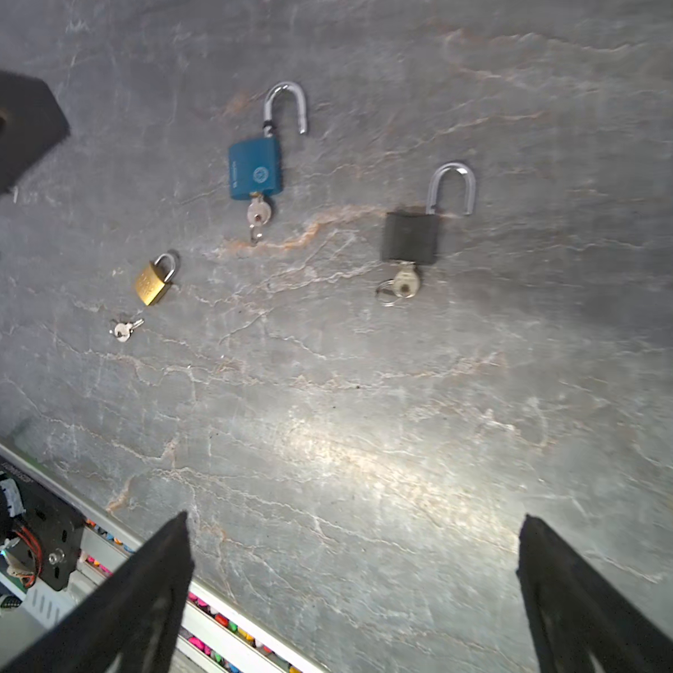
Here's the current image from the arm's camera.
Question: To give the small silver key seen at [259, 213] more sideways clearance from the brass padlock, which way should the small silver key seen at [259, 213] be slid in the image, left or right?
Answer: Right

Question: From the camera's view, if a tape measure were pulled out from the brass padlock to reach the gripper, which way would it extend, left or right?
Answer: Right

